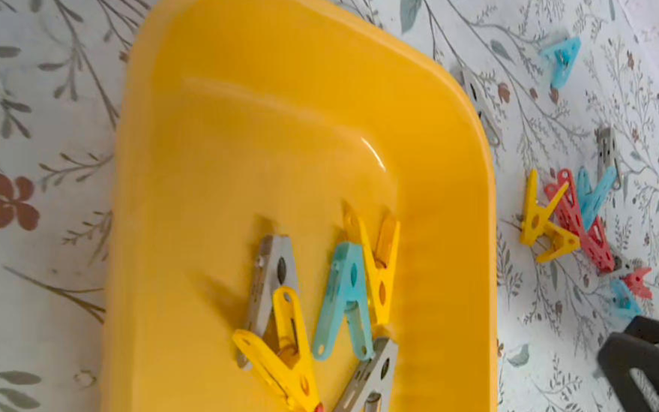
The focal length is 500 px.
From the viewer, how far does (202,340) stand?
0.693ft

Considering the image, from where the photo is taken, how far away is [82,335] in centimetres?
20.2

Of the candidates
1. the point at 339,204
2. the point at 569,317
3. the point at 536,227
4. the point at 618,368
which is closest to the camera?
the point at 618,368

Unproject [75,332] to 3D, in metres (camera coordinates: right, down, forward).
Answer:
(-0.090, 0.045, 0.201)

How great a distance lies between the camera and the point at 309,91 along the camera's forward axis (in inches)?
9.68

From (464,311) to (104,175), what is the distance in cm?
16.3

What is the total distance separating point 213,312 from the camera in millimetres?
216

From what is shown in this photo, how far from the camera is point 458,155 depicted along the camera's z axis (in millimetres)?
255

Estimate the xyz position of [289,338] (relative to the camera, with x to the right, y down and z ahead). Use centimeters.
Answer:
(-1.7, 5.6, 22.5)

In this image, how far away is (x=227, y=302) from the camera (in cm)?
22.0

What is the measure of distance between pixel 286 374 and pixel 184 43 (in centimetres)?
12.2

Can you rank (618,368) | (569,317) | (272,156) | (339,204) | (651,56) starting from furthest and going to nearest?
(651,56) > (569,317) > (339,204) > (272,156) > (618,368)

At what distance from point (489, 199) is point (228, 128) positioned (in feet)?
0.404

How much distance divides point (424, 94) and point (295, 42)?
0.206 feet

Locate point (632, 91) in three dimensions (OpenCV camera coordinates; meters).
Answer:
(0.330, -0.119, 0.517)

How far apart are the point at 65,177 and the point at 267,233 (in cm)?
7.5

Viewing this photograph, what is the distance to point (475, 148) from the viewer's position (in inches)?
9.74

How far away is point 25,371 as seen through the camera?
0.626 ft

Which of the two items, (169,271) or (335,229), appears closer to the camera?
(169,271)

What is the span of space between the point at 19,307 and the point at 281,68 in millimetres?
127

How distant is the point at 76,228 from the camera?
0.208 meters

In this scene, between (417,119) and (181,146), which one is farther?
(417,119)
